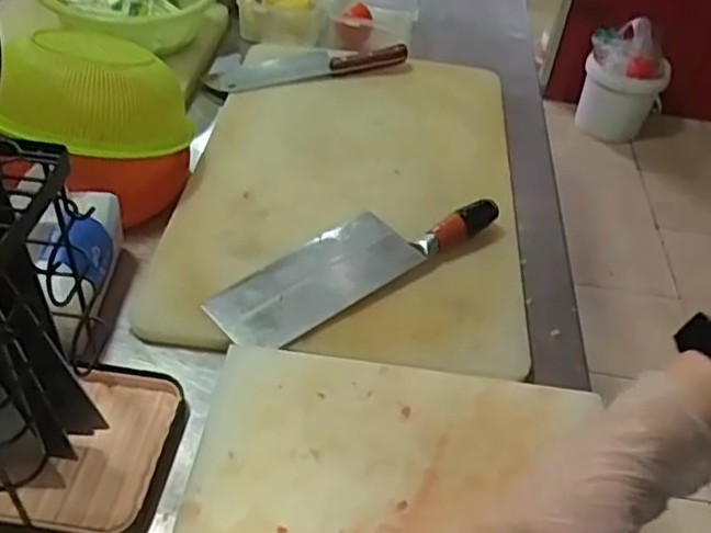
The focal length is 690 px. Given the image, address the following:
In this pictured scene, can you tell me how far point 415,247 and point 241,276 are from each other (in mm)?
166

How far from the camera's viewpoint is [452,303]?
64.1 cm

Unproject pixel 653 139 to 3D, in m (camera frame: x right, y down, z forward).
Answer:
(0.927, -0.394, 2.135)

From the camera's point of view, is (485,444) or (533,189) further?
(533,189)

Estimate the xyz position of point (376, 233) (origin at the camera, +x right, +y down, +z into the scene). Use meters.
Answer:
(0.020, -0.032, 0.655)

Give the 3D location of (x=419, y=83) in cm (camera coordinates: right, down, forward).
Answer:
(8.1, -23.1, 86.9)

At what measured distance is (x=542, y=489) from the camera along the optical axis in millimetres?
383

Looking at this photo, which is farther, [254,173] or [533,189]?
[533,189]

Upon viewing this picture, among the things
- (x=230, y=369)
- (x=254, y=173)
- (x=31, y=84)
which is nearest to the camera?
(x=230, y=369)

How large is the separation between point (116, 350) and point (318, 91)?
0.400 meters

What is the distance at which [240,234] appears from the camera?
66.4 centimetres

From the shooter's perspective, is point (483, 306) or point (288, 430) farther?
point (483, 306)

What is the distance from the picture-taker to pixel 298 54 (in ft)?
2.981

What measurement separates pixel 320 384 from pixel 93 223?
23.9 centimetres

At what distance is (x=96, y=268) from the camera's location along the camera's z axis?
0.574 meters

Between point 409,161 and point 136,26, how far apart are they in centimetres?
33.8

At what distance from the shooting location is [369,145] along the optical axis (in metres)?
0.777

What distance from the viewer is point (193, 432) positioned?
536 millimetres

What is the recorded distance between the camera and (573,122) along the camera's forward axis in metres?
2.072

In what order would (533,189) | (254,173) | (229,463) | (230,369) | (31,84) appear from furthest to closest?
(533,189)
(254,173)
(31,84)
(230,369)
(229,463)

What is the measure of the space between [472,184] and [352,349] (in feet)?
0.945

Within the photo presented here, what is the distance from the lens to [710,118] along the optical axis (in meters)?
2.276

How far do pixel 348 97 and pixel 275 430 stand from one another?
45.9 cm
